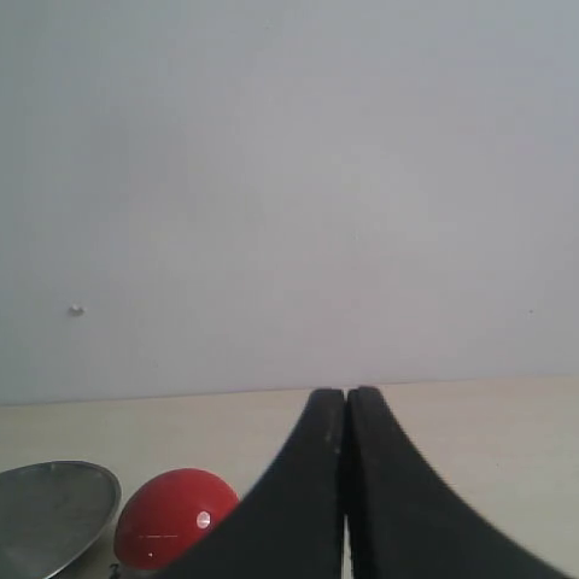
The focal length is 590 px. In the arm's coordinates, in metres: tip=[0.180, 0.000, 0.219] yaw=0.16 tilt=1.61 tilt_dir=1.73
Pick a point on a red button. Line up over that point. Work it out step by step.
Red button: at (174, 518)
Where the gripper would land: below the image
Offset right in the image ≈ -0.138 m
Offset up in the image ≈ 0.236 m
Image right, in the arm's axes = (cos(yaw), sin(yaw)) = (cos(0.16), sin(0.16)) = (0.987, 0.159)
Image up, in the arm's axes = (-sin(yaw), cos(yaw)) = (-0.159, 0.987)
Move = offset right · image right + offset up · image up = -0.138 · (0.987, 0.159) + 0.236 · (-0.159, 0.987) = (-0.174, 0.211) m
Target = tip + move = (0.180, 0.000) + (-0.174, 0.211) = (0.006, 0.211) m
Length of the move = √((-0.174)² + 0.211²) = 0.273 m
Lined up before the move (within 0.02 m)? 0.273 ≥ 0.02, so no
